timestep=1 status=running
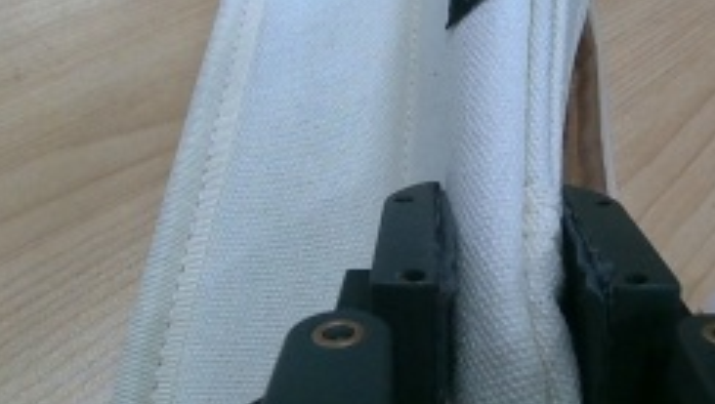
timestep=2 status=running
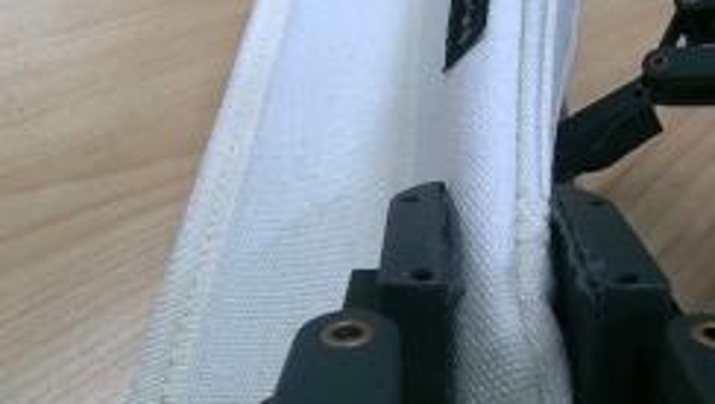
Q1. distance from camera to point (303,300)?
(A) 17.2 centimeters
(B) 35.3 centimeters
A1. (A) 17.2 centimeters

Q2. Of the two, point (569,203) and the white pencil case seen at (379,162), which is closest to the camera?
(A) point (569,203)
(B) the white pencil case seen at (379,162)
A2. (A) point (569,203)

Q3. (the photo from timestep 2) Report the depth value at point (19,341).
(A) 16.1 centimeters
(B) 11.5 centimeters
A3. (A) 16.1 centimeters

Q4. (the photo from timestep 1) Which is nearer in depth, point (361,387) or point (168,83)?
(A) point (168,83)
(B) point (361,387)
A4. (B) point (361,387)

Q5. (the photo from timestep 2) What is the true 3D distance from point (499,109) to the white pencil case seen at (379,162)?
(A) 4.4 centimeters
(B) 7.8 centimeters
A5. (B) 7.8 centimeters

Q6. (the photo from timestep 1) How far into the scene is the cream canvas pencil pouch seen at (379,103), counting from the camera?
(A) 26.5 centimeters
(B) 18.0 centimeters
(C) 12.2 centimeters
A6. (B) 18.0 centimeters

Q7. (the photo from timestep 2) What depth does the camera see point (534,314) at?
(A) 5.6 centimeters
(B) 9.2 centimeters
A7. (B) 9.2 centimeters

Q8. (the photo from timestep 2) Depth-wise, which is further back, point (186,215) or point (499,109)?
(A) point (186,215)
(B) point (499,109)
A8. (A) point (186,215)

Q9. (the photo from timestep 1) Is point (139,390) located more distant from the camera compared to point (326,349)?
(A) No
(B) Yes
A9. (B) Yes

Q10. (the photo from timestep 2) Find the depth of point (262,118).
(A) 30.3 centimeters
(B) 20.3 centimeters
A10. (B) 20.3 centimeters

